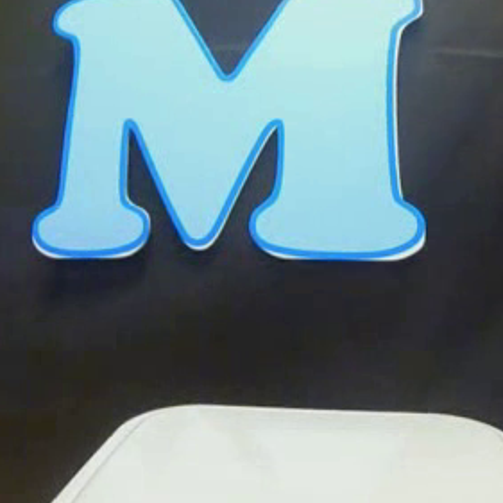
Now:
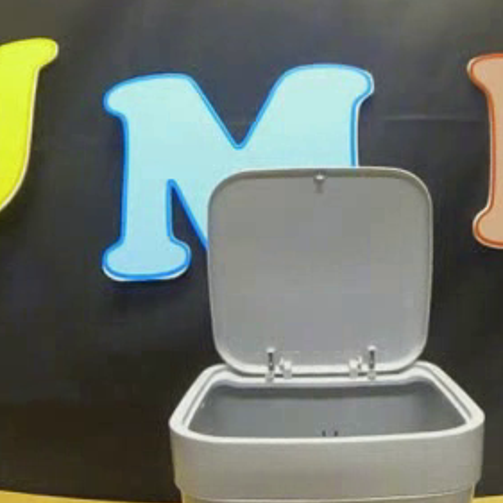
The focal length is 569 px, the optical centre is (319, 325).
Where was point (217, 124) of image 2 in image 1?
[200, 48]
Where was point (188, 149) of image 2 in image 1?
[157, 80]
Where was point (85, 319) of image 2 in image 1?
[14, 307]
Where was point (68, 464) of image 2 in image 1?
[0, 487]
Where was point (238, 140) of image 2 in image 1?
[228, 70]
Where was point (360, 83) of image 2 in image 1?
[403, 3]
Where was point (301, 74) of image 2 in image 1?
out of view
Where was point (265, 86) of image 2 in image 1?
[271, 1]
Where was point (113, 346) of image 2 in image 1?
[45, 343]
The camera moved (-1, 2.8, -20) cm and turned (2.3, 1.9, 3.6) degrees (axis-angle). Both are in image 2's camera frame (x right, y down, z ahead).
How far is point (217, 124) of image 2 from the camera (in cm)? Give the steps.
In image 1: (200, 48)
Lens distortion: too large to triangulate
Depth by eye ≈ 63.0 cm
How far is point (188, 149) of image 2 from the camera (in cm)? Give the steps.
In image 1: (157, 80)
Lens distortion: too large to triangulate
Depth by eye ≈ 63.2 cm
